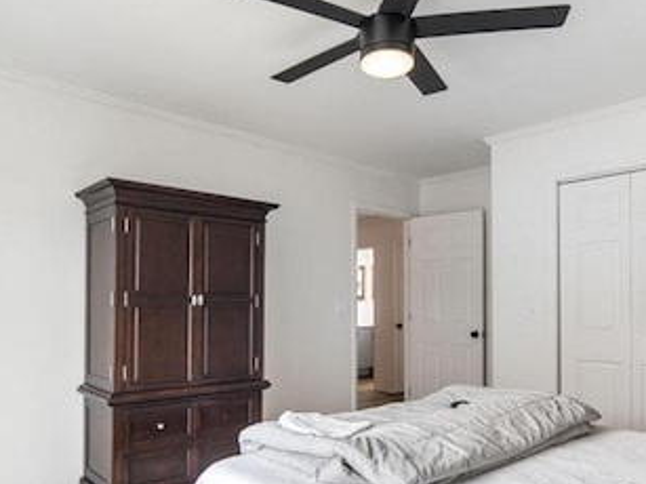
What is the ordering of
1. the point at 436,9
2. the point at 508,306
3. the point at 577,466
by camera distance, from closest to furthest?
the point at 577,466 → the point at 436,9 → the point at 508,306

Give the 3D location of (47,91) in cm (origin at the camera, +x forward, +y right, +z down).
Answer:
(339, -155, -83)

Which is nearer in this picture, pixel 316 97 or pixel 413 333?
pixel 316 97

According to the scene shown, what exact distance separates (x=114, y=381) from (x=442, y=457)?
2049 millimetres

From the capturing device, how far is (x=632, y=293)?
345 cm

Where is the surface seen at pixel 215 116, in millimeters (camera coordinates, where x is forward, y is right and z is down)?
(3905, -702, -809)

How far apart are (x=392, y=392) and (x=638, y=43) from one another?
4.93 metres

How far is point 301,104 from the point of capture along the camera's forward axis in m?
3.62

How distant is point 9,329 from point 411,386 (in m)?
3.34

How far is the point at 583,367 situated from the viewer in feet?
11.8

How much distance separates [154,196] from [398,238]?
414cm

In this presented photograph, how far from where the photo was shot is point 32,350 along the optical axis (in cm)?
318

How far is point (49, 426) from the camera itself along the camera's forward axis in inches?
125

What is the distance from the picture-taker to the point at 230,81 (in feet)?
10.8

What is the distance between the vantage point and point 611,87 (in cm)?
330

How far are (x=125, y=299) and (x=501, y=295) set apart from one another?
2586 millimetres

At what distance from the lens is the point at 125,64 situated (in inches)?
124

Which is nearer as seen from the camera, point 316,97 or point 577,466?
point 577,466

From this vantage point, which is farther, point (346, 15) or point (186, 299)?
point (186, 299)

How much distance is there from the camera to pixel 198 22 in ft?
8.74

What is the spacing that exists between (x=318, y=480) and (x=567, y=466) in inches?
30.4

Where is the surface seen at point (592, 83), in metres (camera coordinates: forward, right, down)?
(3.25, 1.55, -0.89)

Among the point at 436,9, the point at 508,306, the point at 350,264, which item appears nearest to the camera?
the point at 436,9
